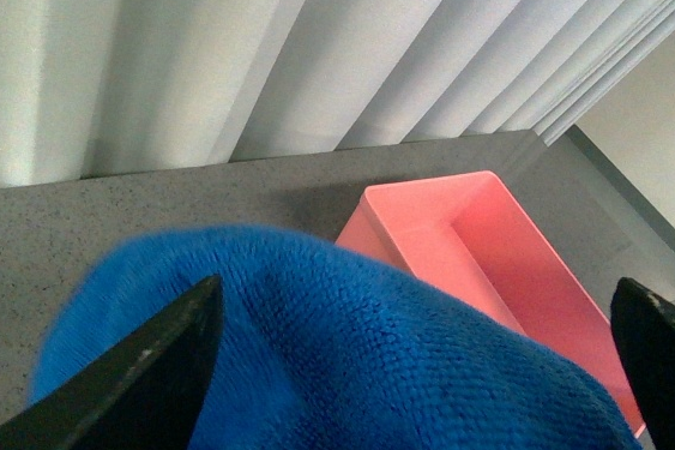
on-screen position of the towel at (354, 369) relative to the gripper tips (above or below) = below
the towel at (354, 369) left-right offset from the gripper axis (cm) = left 1.3
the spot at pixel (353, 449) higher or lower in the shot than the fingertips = lower
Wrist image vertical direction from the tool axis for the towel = down
